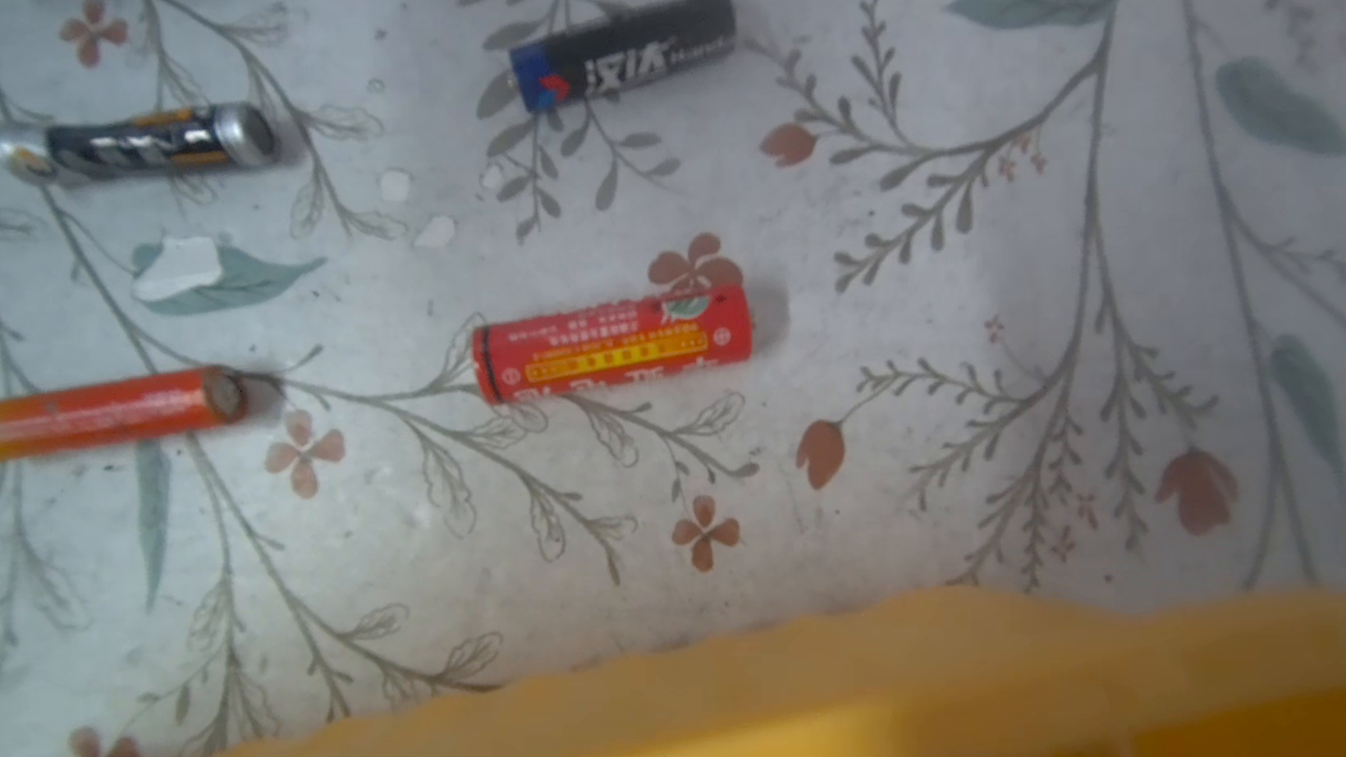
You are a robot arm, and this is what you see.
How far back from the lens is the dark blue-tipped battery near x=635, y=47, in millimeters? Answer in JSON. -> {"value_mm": 105}
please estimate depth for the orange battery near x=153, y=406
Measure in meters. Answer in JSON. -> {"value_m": 0.097}
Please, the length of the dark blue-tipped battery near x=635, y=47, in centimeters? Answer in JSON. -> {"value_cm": 4.3}
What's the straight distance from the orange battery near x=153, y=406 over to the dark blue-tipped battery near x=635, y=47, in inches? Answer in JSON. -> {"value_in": 4.2}
